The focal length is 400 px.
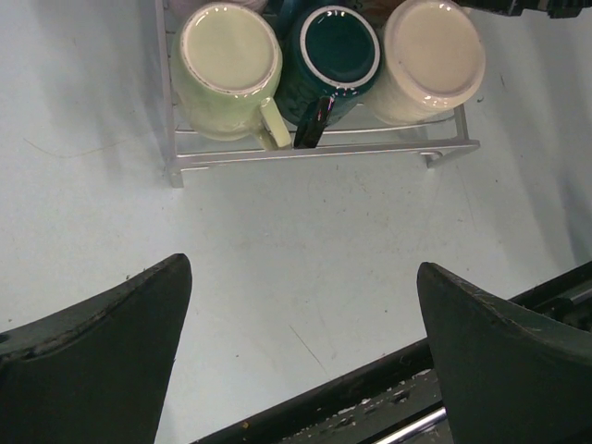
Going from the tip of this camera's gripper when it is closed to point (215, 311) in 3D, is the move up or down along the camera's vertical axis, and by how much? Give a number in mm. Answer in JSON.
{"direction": "down", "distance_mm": 73}

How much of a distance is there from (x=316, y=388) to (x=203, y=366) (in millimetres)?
124

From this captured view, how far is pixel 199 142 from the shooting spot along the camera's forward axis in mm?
417

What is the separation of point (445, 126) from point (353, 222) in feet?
0.573

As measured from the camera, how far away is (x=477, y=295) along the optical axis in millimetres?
105

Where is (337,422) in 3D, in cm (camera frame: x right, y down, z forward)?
(4.5, 21.7, 42.6)

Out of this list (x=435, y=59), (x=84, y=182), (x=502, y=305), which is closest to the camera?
(x=502, y=305)

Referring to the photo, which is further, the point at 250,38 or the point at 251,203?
the point at 251,203

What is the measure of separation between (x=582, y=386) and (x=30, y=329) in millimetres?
104

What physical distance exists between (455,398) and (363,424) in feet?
1.204

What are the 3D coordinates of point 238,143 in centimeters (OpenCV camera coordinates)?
(-6.2, -8.4, 42.7)

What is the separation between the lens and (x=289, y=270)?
0.430m

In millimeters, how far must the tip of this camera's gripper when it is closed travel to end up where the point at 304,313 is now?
292

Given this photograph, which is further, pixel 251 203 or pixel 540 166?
pixel 540 166

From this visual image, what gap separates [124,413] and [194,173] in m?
0.335

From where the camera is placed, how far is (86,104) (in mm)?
394

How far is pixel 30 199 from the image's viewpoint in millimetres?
376

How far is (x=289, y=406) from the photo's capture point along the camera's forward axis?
16.50 inches

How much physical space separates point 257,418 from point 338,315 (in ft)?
0.443

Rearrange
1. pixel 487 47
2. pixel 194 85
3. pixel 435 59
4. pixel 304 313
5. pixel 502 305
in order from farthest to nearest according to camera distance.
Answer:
pixel 487 47 > pixel 304 313 > pixel 435 59 > pixel 194 85 > pixel 502 305

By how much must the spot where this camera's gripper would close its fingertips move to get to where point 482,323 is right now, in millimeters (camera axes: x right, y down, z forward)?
(42, 6, -56)

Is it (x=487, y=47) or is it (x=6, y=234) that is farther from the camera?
(x=487, y=47)

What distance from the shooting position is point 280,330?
1.385 feet

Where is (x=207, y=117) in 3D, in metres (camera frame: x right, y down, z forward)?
(-0.072, -0.085, 0.325)

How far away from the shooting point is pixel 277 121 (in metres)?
0.327

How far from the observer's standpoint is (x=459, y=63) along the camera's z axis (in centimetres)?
35.1

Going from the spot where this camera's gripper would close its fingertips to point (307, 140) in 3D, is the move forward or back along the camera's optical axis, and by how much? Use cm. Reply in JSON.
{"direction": "forward", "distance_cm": 19.7}
